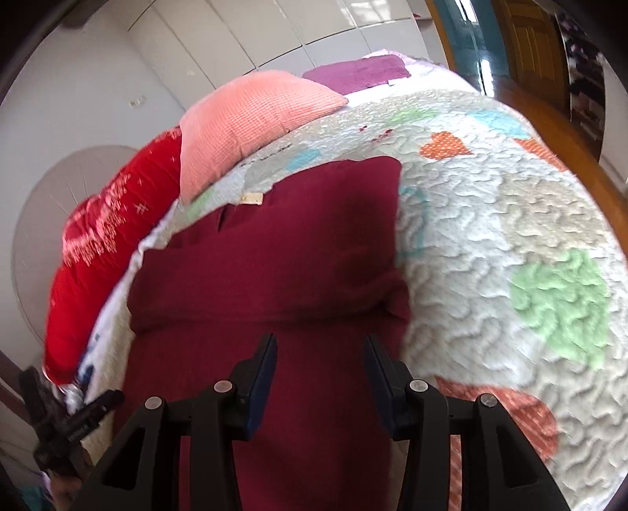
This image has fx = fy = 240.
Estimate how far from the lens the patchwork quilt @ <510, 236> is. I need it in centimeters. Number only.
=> 13.7
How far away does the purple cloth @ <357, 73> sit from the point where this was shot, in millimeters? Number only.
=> 503
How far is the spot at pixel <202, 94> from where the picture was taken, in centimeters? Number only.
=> 155.5
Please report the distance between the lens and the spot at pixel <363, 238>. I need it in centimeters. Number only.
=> 18.3
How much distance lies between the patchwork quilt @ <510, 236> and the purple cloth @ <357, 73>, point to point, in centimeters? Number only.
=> 66.7
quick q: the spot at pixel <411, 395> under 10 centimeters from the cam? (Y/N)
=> Y
